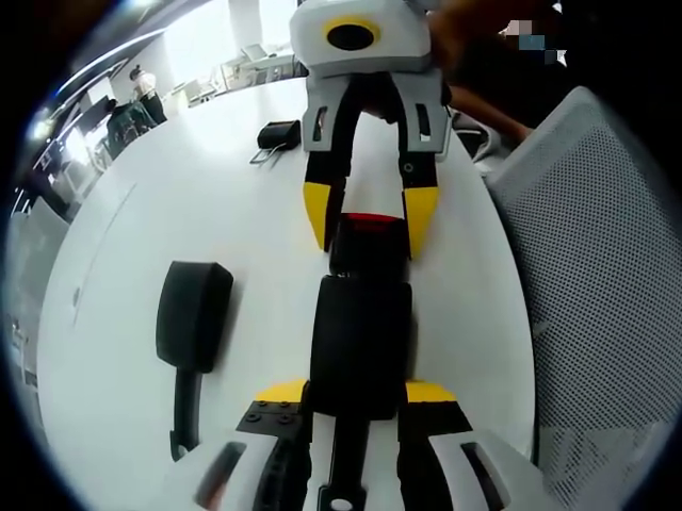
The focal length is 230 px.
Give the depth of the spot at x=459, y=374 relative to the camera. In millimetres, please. Around 119 millimetres
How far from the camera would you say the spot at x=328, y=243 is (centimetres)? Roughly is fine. Around 16 centimetres
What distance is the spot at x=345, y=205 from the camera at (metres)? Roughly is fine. Around 0.18 metres
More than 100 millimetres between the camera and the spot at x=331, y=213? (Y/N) Y
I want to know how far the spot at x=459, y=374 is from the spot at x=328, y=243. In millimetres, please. Around 126 millimetres
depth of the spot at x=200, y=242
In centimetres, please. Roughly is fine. Around 17 centimetres
